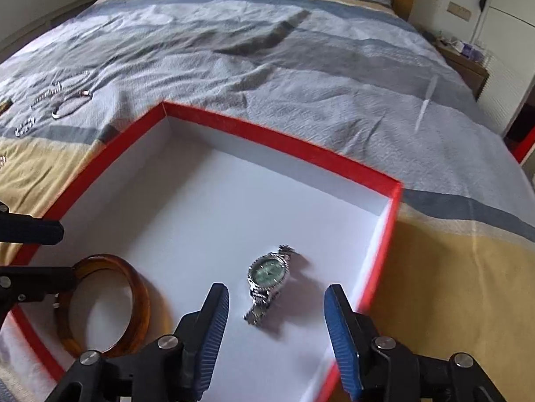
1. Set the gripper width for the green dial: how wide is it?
18 millimeters
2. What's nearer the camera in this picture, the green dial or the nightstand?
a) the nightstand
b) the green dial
b
